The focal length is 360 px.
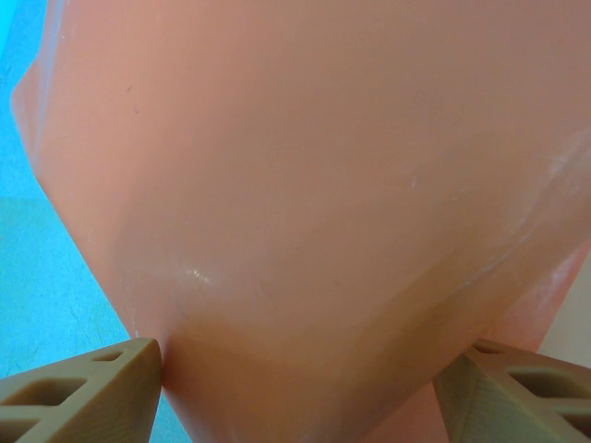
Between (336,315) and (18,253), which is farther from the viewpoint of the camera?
(18,253)

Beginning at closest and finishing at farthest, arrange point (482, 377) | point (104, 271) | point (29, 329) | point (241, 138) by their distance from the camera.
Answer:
point (482, 377) → point (241, 138) → point (104, 271) → point (29, 329)

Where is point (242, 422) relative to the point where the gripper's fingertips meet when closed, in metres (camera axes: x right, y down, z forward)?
(-0.014, 0.019, 0.001)

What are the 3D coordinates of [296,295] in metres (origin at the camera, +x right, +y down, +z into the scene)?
(0.001, 0.019, 0.087)

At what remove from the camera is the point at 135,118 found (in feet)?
0.369

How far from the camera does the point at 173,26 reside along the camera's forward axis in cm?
10.8

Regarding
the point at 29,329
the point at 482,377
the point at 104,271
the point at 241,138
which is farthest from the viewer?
the point at 29,329

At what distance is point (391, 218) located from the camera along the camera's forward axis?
0.082m

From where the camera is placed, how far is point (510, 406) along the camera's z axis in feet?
0.201

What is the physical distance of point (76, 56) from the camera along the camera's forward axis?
5.04 inches

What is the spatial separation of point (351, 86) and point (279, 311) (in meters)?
0.058

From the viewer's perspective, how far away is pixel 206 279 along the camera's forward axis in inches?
3.86

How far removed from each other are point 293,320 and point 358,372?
19mm

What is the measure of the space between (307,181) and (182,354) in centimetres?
6.1

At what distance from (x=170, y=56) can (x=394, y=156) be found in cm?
7.4

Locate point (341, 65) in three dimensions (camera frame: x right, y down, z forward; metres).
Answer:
(0.012, -0.038, 0.088)

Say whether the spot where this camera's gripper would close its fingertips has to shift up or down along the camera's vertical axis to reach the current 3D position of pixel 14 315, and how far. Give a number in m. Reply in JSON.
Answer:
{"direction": "down", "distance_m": 0.052}

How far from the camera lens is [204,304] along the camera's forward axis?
0.321ft

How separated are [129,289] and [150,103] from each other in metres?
0.058

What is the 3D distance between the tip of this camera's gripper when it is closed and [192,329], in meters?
0.029

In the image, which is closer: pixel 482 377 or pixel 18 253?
pixel 482 377

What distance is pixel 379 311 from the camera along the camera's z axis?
0.267 ft

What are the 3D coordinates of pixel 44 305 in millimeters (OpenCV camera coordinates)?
(-200, 69, 288)

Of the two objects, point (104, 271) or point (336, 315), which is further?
point (104, 271)

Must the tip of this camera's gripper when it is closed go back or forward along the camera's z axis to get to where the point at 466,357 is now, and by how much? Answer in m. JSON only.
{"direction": "back", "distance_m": 0.017}

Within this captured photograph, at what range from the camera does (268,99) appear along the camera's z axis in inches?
3.72
